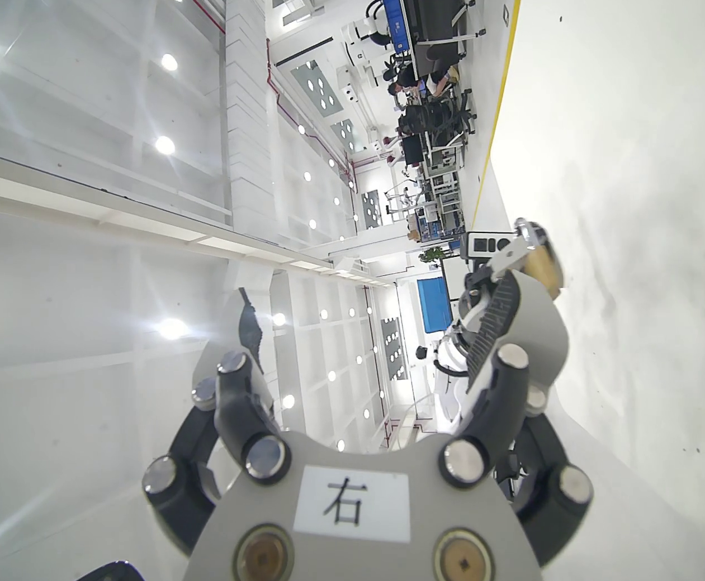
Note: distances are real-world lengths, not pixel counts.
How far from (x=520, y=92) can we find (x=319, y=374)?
6249mm

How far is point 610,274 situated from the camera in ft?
0.939

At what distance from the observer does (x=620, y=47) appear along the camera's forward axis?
191mm

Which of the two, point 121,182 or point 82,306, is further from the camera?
point 121,182

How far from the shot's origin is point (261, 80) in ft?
16.841

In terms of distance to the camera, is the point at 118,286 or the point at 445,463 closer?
the point at 445,463

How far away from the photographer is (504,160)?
55.7 cm

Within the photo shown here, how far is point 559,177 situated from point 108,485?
403.2 centimetres

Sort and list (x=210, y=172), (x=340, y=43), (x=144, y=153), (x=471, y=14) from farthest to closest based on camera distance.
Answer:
(x=340, y=43), (x=210, y=172), (x=144, y=153), (x=471, y=14)

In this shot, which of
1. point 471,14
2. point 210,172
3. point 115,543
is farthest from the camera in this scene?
point 210,172

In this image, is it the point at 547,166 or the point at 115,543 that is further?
the point at 115,543

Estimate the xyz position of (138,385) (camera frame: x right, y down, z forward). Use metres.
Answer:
(-2.360, 1.051, 2.917)

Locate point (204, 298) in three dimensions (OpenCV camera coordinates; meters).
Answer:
(-2.157, 0.104, 3.912)

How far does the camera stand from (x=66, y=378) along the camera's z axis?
2.338 m

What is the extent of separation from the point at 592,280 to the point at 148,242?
3.895 metres

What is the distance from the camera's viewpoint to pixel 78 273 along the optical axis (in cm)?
254.2

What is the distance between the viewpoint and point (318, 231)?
22.873 feet

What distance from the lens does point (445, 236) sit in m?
6.508

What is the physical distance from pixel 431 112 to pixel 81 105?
487.7 cm

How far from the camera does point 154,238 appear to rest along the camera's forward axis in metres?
3.116

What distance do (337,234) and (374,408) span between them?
5.156 m

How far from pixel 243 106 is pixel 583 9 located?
18.666ft

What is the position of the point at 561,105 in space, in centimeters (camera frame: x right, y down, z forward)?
(25.8, -22.7, 30.2)
